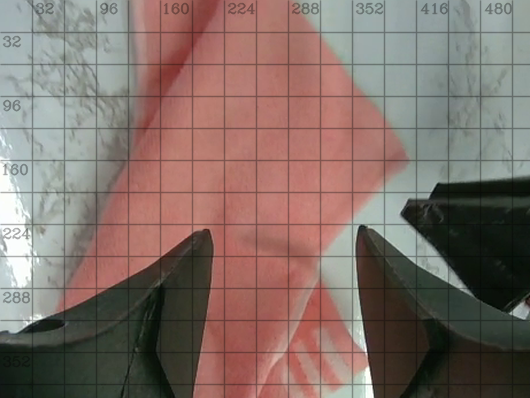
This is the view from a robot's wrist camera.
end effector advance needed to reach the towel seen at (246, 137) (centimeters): 12
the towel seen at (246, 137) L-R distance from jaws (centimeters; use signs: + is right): -2
